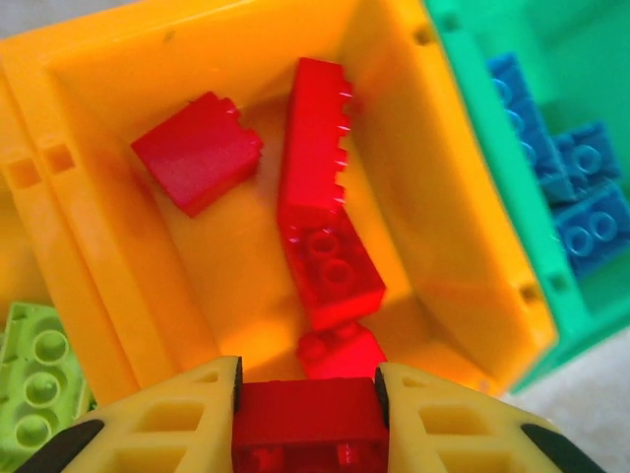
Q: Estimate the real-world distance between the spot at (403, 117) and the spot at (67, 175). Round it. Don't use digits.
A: four inches
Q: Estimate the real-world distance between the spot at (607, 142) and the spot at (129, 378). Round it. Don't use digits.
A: nine inches
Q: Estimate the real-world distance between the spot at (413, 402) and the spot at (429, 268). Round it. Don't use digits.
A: four inches
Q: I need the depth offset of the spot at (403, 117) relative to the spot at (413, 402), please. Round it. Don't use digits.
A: three inches
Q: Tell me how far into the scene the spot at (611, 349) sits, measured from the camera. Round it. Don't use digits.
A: nine inches
